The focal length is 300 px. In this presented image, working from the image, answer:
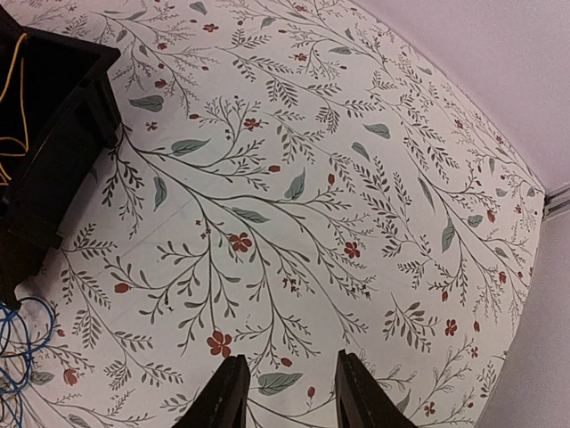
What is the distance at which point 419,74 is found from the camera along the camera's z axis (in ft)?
1.17

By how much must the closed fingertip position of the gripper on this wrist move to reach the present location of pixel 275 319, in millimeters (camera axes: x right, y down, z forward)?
(-9, 25, 116)

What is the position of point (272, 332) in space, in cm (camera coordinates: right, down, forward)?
(-1.0, 8.6, 20.5)

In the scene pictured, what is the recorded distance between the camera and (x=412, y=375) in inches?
8.61

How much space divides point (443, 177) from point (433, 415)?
0.793 ft

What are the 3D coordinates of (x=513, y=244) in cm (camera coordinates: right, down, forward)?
(28.2, 4.1, 30.2)

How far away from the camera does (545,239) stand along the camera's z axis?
347 mm

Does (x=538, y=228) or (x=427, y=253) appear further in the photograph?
(x=538, y=228)

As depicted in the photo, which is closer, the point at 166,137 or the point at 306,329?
the point at 306,329

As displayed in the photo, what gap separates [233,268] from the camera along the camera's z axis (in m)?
0.21

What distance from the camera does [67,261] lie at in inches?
7.14

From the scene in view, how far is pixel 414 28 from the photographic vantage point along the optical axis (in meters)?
0.38

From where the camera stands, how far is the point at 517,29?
277 millimetres

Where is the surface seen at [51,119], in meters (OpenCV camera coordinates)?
(-0.136, -0.054, 0.134)

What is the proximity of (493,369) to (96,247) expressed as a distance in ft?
1.27

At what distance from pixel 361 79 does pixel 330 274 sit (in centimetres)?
22.3

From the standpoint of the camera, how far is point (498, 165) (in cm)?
34.2

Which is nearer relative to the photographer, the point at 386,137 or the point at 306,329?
the point at 306,329

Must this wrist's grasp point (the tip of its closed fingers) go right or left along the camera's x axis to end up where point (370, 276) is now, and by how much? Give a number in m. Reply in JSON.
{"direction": "right", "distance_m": 0.067}

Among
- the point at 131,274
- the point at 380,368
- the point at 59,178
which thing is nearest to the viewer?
the point at 59,178

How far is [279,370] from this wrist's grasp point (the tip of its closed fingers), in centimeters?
12.1

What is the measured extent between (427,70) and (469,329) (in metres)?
0.34

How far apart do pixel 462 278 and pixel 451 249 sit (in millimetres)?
32

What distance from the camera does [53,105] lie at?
210 mm

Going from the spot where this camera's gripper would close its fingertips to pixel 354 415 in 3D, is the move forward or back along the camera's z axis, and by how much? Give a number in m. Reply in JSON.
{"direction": "back", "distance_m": 0.020}

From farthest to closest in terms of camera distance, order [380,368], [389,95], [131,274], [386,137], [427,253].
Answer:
[389,95] → [386,137] → [427,253] → [380,368] → [131,274]

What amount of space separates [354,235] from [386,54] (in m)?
0.26
